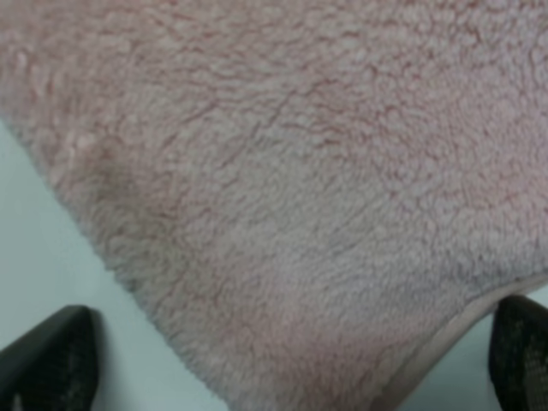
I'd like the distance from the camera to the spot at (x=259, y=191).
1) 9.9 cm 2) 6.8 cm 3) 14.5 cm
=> 1)
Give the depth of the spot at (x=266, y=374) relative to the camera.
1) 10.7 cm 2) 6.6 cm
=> 1)
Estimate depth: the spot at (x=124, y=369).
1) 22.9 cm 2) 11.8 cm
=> 2)
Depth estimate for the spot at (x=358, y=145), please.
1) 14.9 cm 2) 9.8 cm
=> 2)
